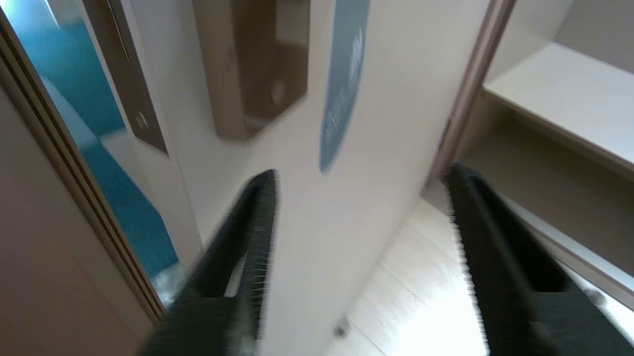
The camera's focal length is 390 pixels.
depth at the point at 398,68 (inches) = 22
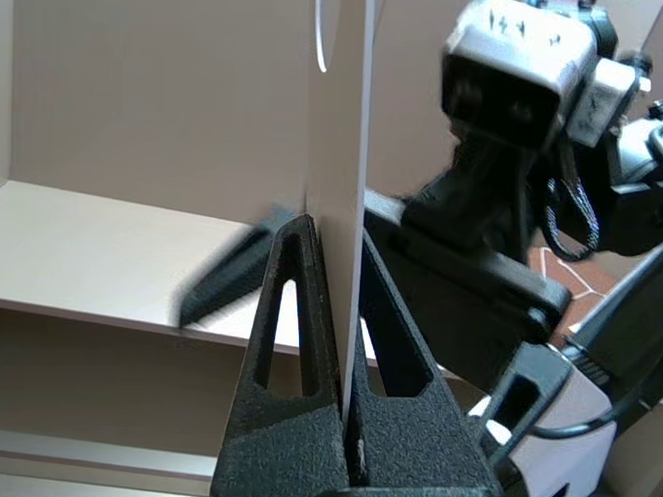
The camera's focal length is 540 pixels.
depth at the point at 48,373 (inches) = 44
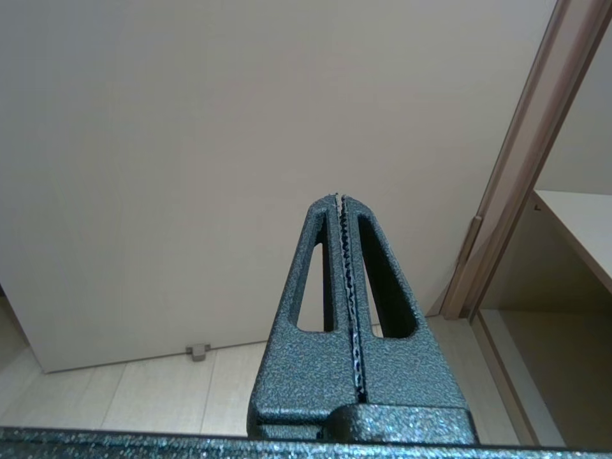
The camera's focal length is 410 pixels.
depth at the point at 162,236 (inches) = 28
